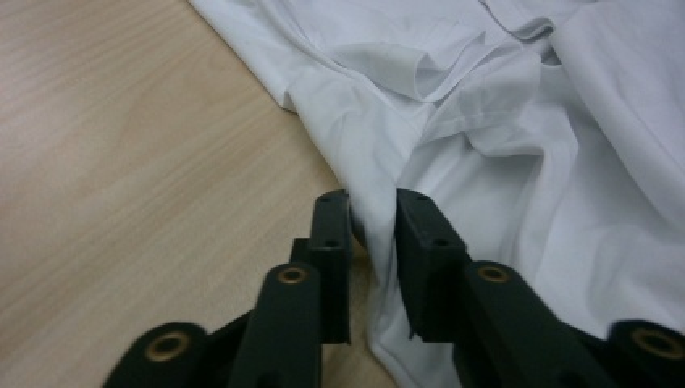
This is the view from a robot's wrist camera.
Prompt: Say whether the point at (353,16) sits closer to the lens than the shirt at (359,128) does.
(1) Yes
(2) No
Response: 2

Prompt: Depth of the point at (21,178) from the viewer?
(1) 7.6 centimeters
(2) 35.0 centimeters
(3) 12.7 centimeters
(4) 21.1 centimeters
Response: 3

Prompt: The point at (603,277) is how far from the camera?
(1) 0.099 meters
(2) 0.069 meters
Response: 1

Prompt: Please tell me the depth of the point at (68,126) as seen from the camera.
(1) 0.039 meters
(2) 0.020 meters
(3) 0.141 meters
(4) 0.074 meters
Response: 3

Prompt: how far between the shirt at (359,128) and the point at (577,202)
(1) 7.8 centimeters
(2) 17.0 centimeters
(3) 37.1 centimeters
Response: 1

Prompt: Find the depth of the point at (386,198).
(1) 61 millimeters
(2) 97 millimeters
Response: 2

